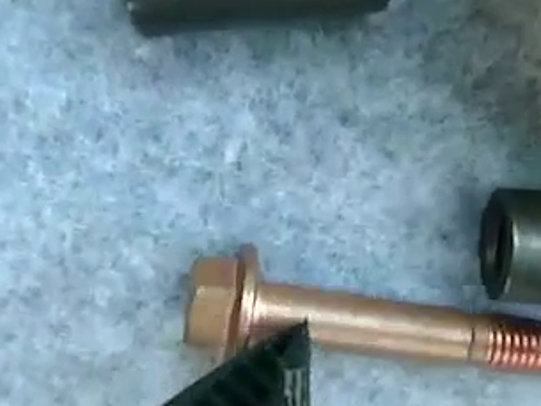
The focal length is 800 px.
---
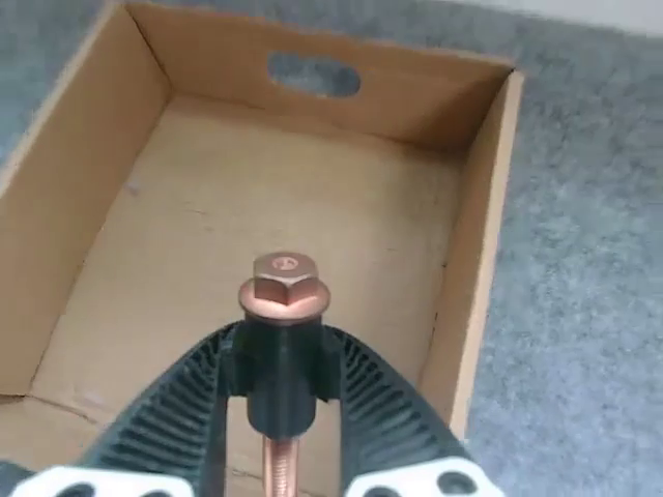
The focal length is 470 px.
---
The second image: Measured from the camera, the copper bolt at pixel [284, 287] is 10.4 cm away.
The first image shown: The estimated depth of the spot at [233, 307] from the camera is 12.2 cm.
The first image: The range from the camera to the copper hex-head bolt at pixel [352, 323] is 12.4 cm.
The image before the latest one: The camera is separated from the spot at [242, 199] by 12.5 cm.
